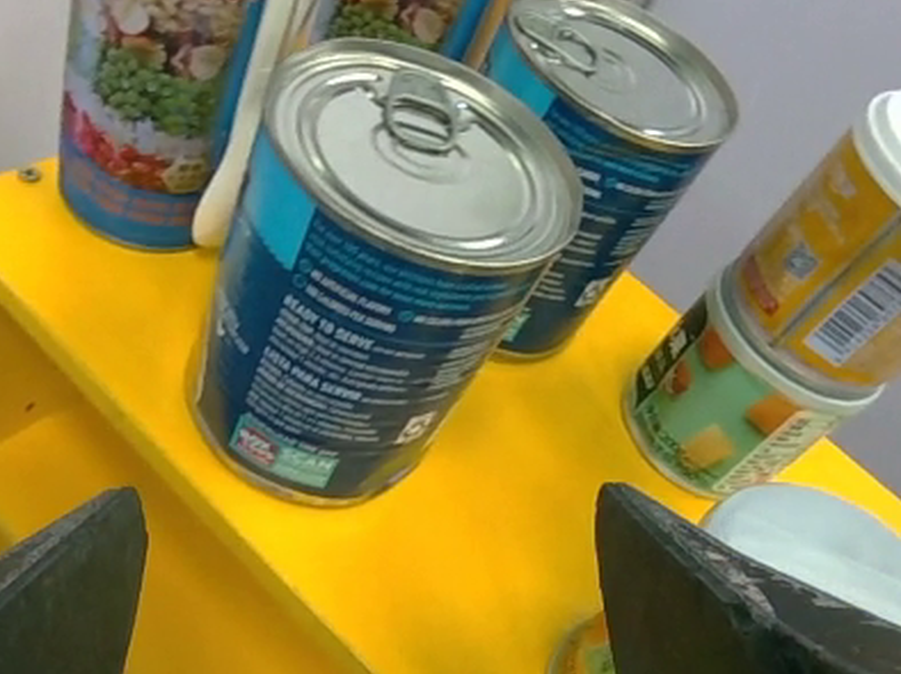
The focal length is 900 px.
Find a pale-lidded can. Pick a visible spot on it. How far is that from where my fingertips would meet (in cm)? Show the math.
Where the fingertips would meet: at (365, 504), depth ~ 14.9 cm
Pale-lidded can: at (408, 206), depth ~ 21.2 cm
Ahead = object depth - fingertip depth = 21.2 - 14.9 = 6.3 cm
Right of the fingertips ~ 0.9 cm
Down from the fingertips ~ -6.3 cm
Distance = sqrt(ahead**2 + right**2 + down**2) = sqrt(6.3**2 + 0.9**2 + (-6.3)**2) = 9.0 cm
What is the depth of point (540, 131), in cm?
24.8
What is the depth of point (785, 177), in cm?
81.0
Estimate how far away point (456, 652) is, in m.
0.27
